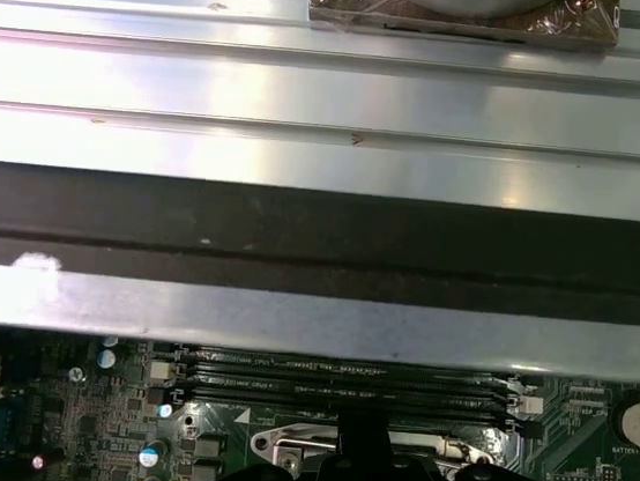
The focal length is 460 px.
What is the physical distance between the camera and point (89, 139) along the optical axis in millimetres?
240

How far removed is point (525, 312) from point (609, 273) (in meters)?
0.011

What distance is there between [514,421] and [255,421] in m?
0.106

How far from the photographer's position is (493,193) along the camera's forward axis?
0.763 feet

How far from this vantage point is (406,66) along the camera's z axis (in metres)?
0.241

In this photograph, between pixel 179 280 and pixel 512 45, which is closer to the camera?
pixel 179 280

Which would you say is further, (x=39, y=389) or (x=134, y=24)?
(x=134, y=24)

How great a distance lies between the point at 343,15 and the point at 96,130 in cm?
14.0

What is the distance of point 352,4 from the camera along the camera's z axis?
0.773 feet

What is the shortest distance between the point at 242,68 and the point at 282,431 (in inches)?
7.08

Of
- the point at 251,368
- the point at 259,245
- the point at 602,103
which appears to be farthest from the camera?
the point at 602,103

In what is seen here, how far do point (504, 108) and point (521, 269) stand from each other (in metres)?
0.214

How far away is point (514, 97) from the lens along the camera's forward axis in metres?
0.238

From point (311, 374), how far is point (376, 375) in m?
0.028

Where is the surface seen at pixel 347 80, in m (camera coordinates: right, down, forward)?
(0.014, -0.083, 0.241)

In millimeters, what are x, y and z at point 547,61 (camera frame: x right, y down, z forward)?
(119, -94, 239)

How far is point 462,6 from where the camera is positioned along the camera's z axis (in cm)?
22.8

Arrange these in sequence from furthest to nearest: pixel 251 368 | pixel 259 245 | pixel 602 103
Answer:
1. pixel 602 103
2. pixel 251 368
3. pixel 259 245

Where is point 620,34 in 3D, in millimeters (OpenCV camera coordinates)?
(160, -110, 240)

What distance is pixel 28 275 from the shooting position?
0.051 m

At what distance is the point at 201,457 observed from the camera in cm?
19.0

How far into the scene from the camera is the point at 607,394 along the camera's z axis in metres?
0.191

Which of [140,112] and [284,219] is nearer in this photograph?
[284,219]
